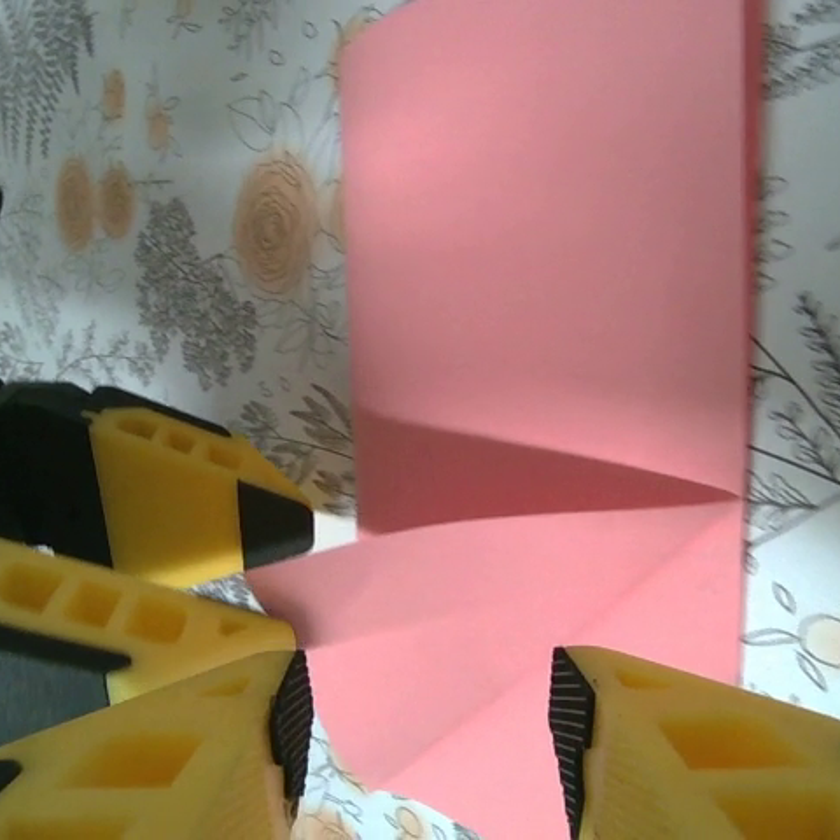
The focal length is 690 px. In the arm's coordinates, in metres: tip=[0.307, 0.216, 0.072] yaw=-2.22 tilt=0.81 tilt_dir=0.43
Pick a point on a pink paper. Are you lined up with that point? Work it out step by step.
Pink paper: pixel (548, 156)
Going straight down, the gripper lands at: (633, 574)
Error right in the image ≈ -0.018 m
Error up in the image ≈ 0.084 m
Image right, in the arm's axes = (cos(yaw), sin(yaw)) = (cos(-2.22), sin(-2.22)) = (-0.605, -0.797)
Image up, in the arm's axes = (-sin(yaw), cos(yaw)) = (0.797, -0.605)
Move = error right · image right + error up · image up = -0.018 · (-0.605, -0.797) + 0.084 · (0.797, -0.605) = (0.078, -0.036) m
Goal = tip + move = (0.307, 0.216) + (0.078, -0.036) = (0.385, 0.180) m
Distance to move = √(0.078² + (-0.036)²) = 0.086 m
Lined up (within 0.02 m)? 0.086 ≥ 0.02, so no
